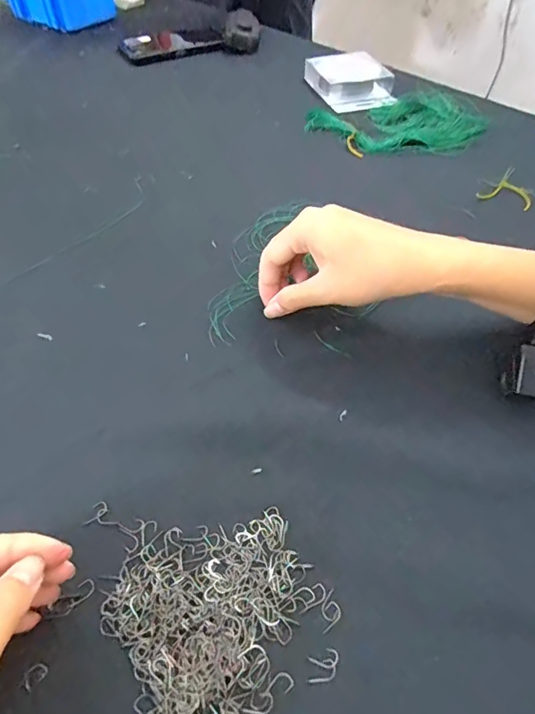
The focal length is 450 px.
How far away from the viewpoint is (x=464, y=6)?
1159 millimetres

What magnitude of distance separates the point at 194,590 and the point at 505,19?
56.68 inches

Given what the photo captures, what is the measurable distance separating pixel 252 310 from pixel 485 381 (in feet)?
0.530

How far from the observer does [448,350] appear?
283 mm

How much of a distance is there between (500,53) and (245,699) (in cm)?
150.1

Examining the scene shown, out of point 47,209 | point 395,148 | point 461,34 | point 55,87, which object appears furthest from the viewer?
point 461,34

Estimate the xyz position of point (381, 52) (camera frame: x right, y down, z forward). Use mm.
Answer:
(361, -968, 1414)

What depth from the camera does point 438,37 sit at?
49.76 inches

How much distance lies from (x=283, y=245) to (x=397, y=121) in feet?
1.063

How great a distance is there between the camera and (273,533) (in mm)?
229

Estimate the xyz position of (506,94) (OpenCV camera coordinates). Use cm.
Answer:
(66.9, -73.4, 124.4)

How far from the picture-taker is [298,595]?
21.2cm

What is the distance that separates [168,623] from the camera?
0.667 feet

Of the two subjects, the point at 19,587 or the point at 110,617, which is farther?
the point at 110,617

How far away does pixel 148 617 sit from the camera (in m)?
0.205

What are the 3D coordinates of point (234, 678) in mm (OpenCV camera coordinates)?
(-14, 138, 191)

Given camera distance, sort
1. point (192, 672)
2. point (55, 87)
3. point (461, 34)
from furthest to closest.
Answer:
point (461, 34) > point (55, 87) > point (192, 672)

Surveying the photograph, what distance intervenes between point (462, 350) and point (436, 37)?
1386 millimetres

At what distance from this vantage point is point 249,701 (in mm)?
187

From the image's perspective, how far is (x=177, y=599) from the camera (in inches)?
8.24

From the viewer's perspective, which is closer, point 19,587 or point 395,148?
point 19,587

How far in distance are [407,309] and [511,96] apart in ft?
4.298

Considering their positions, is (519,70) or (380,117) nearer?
(380,117)
